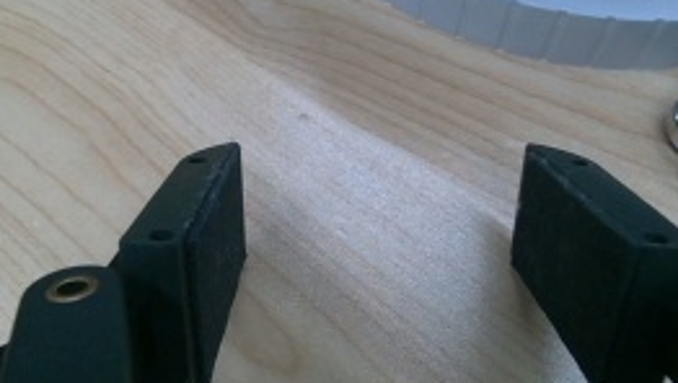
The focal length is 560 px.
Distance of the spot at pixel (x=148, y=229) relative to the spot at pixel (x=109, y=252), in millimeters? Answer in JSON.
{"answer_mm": 46}
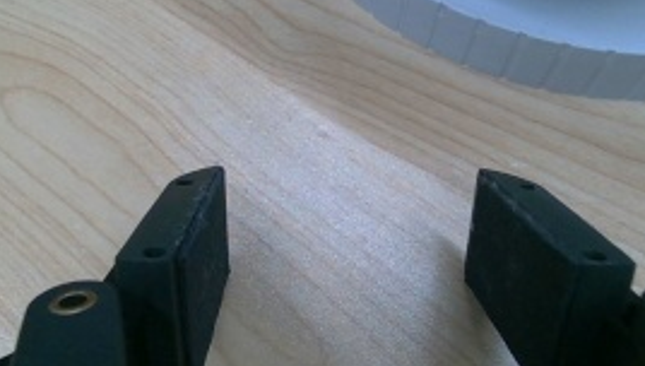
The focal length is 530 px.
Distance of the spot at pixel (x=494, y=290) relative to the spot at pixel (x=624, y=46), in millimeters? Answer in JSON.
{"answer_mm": 74}
